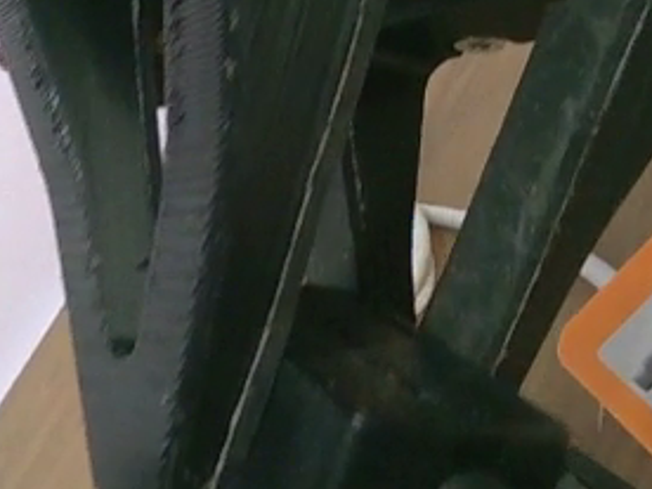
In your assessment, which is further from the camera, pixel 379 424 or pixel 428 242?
pixel 428 242

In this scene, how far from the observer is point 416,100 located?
0.441 feet

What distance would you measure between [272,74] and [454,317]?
0.142ft

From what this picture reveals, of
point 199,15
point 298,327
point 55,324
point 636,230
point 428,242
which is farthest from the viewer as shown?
point 55,324

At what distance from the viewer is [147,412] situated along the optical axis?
80 millimetres

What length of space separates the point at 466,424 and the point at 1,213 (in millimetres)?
591

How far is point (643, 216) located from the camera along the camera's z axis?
0.973 ft

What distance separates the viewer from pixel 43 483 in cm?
49.0

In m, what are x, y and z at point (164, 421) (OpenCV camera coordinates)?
(-0.014, 0.015, 0.077)

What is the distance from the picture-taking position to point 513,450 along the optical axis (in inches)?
3.23

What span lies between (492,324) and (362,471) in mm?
30

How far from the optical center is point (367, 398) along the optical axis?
0.08m

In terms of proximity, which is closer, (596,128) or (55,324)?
(596,128)

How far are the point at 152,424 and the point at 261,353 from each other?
0.038 ft

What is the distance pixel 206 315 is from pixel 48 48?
39mm

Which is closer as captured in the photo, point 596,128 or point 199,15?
point 199,15

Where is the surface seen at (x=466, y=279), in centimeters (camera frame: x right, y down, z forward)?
(1.5, 0.4, 10.2)

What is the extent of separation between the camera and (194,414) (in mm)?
77

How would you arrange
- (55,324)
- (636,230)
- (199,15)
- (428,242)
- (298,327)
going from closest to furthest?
1. (199,15)
2. (298,327)
3. (636,230)
4. (428,242)
5. (55,324)

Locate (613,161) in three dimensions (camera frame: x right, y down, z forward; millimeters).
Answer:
(29, -8, 96)

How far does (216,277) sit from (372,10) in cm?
2.4

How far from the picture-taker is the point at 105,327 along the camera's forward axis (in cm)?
8.7

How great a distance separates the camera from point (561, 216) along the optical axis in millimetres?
96
